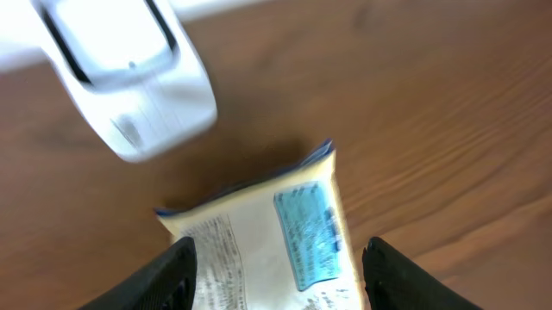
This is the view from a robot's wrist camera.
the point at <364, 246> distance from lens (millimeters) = 212
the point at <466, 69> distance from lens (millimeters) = 299
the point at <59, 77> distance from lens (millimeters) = 265
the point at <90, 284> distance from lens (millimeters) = 191
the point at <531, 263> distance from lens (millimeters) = 213
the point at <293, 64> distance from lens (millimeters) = 288
